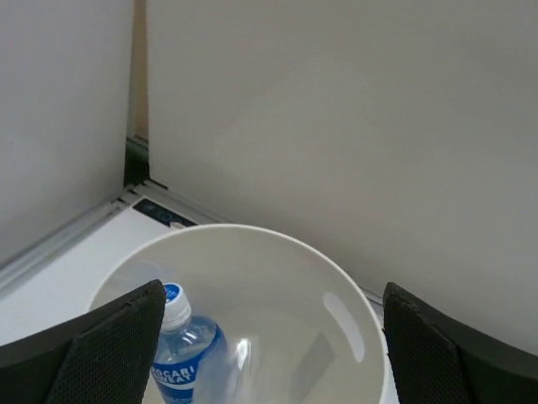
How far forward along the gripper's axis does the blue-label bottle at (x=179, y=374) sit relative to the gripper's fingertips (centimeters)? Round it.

3 cm

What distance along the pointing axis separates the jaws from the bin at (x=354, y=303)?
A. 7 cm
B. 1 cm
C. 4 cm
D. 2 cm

A. 7 cm

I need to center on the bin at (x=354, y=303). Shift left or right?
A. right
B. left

A. right

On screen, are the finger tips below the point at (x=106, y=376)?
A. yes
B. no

B. no

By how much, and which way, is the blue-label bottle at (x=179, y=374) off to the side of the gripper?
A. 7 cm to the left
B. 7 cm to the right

A. 7 cm to the left

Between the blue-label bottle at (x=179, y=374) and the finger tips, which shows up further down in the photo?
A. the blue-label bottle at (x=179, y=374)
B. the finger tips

A. the blue-label bottle at (x=179, y=374)

